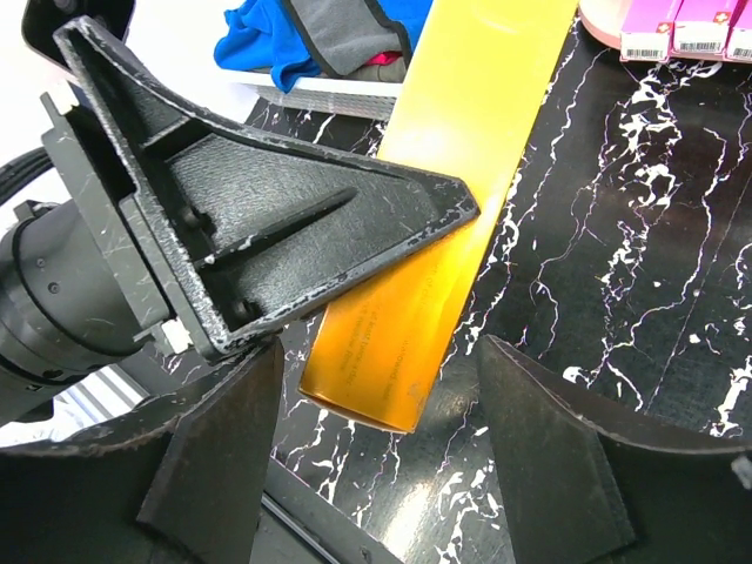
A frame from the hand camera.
Q1. Q: how far are the fingertips from the pink toothpaste box seen at column 649, row 24?
A1. About 39.4 cm.

